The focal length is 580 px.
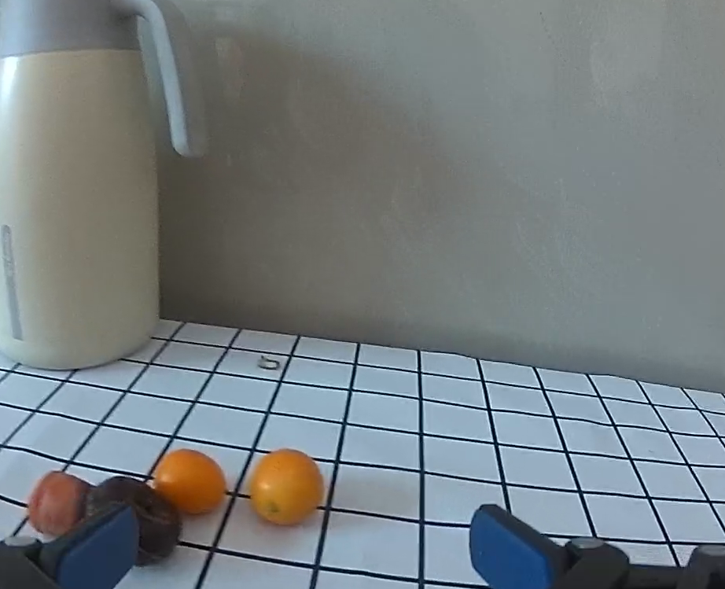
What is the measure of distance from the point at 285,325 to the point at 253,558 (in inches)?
10.38

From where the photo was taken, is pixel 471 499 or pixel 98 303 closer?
pixel 471 499

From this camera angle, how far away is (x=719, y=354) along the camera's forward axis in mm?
463

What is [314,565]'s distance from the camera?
23.8cm

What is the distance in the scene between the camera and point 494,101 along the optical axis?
42.1 cm

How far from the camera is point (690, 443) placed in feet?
1.218

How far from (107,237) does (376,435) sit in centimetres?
21.2

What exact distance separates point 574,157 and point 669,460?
0.233 metres

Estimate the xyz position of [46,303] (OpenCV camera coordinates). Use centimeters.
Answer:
(-20.5, 0.1, 34.3)

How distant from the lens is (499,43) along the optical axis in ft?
1.335

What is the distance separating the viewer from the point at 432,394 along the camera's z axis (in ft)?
1.313

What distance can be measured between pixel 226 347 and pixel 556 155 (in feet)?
0.961

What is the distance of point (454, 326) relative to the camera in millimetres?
475

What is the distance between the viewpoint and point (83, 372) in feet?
1.210

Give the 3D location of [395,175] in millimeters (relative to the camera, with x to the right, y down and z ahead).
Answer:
(26, -91, 443)

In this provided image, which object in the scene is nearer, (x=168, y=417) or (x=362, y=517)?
(x=362, y=517)

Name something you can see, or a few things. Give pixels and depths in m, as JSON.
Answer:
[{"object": "orange kumquat", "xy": [191, 480], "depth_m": 0.248}, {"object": "reddish fruit", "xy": [57, 502], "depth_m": 0.217}, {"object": "white tablecloth", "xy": [557, 469], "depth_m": 0.330}, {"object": "cream thermal jug", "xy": [69, 178], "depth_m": 0.327}]

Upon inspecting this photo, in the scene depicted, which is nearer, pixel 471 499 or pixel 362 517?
pixel 362 517
